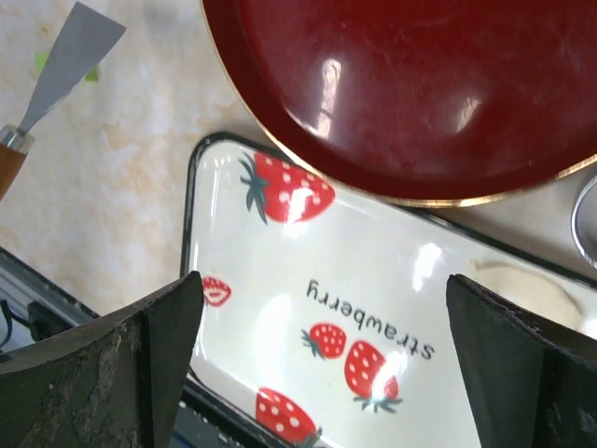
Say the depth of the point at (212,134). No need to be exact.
Maybe 32 cm.
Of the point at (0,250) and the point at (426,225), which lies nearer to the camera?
The point at (426,225), I think.
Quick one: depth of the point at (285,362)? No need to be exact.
Somewhere near 37 cm.
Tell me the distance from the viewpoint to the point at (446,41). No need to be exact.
Looks like 22 cm.
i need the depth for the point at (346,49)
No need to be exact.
Around 26 cm.
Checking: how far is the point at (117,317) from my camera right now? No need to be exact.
Approximately 10 cm.
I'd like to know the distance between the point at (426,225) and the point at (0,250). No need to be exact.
64 cm
